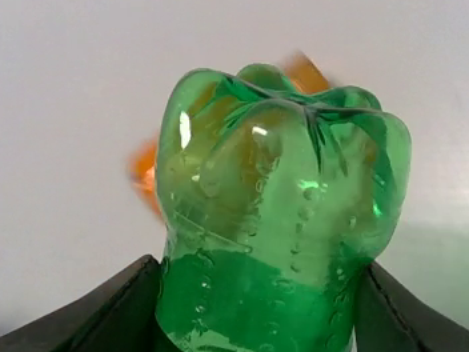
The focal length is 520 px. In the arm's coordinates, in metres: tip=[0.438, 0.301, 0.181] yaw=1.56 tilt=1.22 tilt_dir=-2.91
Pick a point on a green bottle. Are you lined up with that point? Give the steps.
Green bottle: at (281, 183)
Going straight down, the gripper lands at: (258, 270)
Gap right in the picture ≈ 0.030 m
Gap up in the picture ≈ 0.011 m
Picture right, in the arm's axes = (cos(yaw), sin(yaw)) = (cos(1.56), sin(1.56)) = (0.011, 1.000)
Picture up, in the arm's axes = (-sin(yaw), cos(yaw)) = (-1.000, 0.011)
Move = gap right * picture right + gap up * picture up = 0.030 * (0.011, 1.000) + 0.011 * (-1.000, 0.011) = (-0.011, 0.030) m
Target = tip + move = (0.438, 0.301) + (-0.011, 0.030) = (0.427, 0.331) m
Length of the move = sqrt((-0.011)^2 + 0.030^2) = 0.032 m
Lined up (within 0.02 m)? 0.032 >= 0.02, so no
